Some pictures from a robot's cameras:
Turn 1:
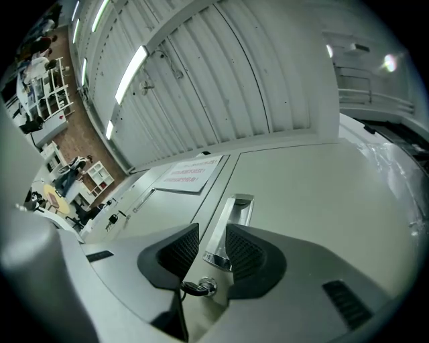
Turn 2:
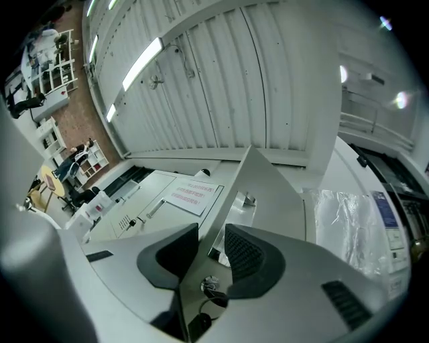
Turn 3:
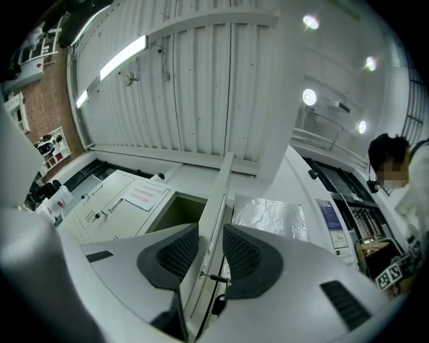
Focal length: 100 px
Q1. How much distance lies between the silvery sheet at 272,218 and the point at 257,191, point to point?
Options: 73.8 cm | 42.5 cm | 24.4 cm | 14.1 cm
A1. 73.8 cm

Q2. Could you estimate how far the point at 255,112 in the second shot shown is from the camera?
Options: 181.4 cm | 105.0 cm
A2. 105.0 cm

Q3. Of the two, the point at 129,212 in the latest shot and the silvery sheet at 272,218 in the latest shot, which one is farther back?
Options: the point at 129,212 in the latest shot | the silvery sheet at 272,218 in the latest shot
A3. the silvery sheet at 272,218 in the latest shot

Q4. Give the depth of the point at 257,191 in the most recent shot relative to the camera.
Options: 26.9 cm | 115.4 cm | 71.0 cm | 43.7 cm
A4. 115.4 cm

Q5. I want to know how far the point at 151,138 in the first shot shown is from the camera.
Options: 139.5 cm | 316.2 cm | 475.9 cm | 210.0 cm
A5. 210.0 cm

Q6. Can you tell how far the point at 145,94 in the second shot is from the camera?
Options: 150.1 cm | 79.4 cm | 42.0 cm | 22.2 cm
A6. 150.1 cm

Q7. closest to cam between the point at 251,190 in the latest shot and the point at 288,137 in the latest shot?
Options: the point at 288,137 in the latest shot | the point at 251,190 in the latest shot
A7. the point at 288,137 in the latest shot

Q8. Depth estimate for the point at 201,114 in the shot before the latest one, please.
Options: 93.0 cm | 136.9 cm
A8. 136.9 cm

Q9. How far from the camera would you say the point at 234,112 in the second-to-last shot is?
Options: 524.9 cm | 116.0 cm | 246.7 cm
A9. 116.0 cm

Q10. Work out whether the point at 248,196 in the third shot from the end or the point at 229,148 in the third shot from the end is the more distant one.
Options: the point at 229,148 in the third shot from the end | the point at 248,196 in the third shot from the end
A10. the point at 229,148 in the third shot from the end

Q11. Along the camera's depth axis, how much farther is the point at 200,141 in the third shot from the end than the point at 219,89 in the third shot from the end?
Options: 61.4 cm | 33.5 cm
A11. 61.4 cm

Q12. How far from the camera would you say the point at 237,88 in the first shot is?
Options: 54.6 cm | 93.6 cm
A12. 93.6 cm

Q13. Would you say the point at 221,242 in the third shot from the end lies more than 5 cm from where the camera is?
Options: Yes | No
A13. Yes

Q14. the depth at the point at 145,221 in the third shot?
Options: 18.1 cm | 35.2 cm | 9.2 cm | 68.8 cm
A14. 35.2 cm

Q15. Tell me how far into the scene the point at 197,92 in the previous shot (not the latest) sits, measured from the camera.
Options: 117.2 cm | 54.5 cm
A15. 117.2 cm

